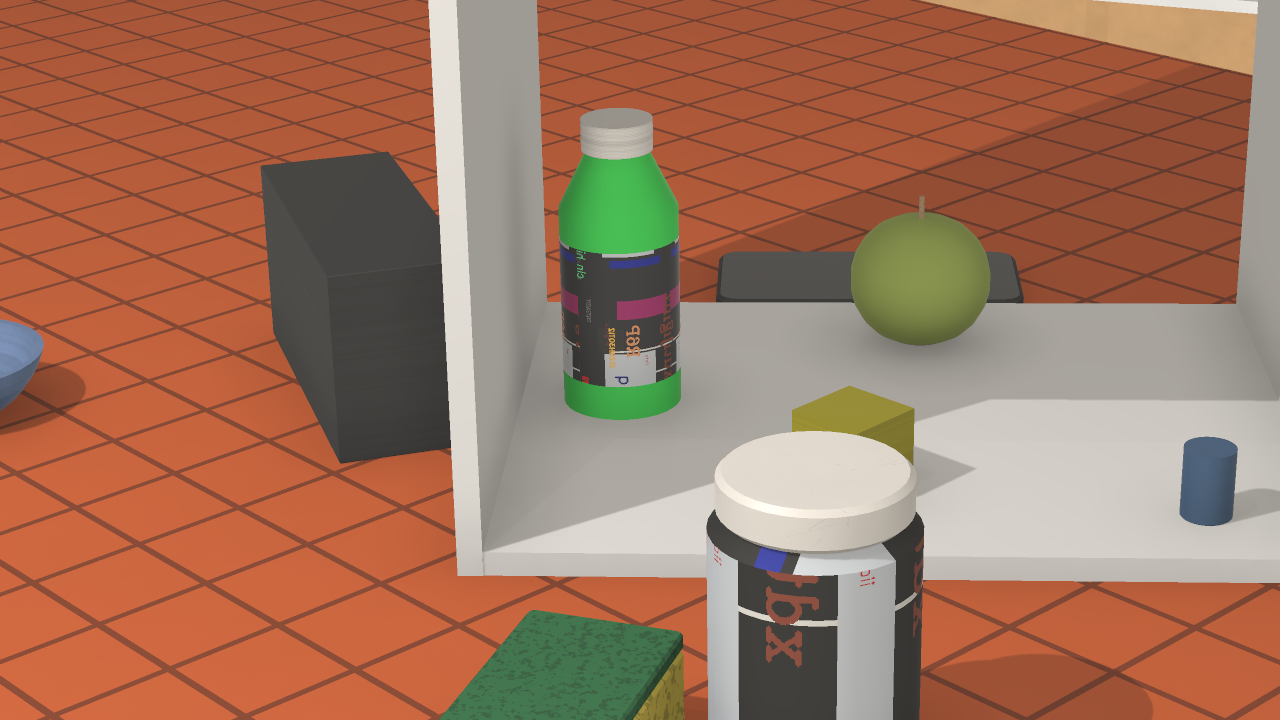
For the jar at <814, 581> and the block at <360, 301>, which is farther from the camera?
block
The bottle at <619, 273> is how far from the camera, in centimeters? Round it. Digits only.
106
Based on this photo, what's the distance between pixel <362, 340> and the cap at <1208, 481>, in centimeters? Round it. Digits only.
34
